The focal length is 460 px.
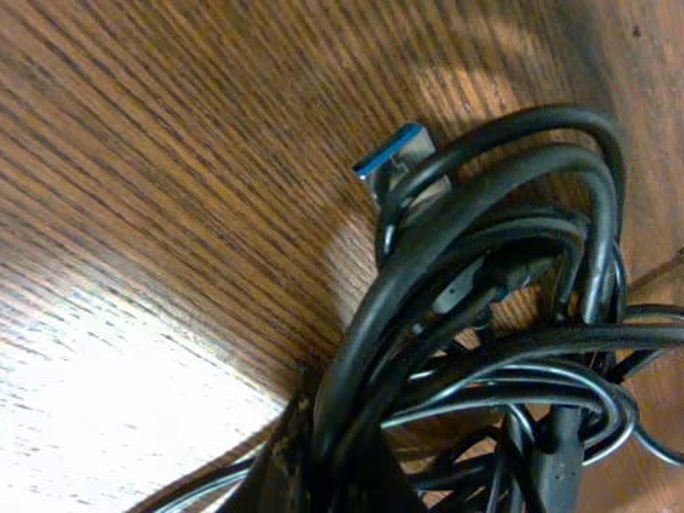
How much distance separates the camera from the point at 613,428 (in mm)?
120

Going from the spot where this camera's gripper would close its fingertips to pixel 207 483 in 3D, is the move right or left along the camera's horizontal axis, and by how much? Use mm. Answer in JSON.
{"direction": "left", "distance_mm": 28}

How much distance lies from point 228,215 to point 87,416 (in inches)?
1.83

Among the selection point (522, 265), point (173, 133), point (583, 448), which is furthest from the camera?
point (583, 448)

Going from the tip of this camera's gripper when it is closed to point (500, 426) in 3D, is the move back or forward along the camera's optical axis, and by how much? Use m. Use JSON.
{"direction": "forward", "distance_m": 0.041}

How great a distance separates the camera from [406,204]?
0.254 ft

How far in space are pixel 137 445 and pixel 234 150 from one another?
0.207ft

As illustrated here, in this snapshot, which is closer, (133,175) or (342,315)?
(133,175)

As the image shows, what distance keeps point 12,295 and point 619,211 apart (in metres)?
0.113

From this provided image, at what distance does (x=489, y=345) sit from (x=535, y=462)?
42mm

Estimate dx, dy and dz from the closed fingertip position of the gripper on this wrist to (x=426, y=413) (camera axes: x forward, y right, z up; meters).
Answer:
(0.001, 0.019, 0.001)

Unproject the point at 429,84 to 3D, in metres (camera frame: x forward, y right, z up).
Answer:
(0.071, 0.013, 0.026)

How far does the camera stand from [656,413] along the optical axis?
0.590ft

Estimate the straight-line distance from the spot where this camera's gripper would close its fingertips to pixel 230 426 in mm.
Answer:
22

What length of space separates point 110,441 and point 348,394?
0.158ft

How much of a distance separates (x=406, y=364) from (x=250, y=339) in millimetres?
29

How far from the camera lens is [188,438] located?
9.4cm

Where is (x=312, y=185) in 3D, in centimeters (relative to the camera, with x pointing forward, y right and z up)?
(7.3, -0.5, 1.1)

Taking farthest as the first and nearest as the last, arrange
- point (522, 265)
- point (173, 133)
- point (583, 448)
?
point (583, 448)
point (522, 265)
point (173, 133)

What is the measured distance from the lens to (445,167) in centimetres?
7.4

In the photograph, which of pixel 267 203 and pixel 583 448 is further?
pixel 583 448

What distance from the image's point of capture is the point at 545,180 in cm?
8.9

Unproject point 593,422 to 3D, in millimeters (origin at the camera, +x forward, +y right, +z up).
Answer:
(122, 66, -44)

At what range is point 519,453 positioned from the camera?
12.0 centimetres

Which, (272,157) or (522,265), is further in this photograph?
(522,265)

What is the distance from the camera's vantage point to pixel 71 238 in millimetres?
64

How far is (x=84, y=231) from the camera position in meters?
0.064
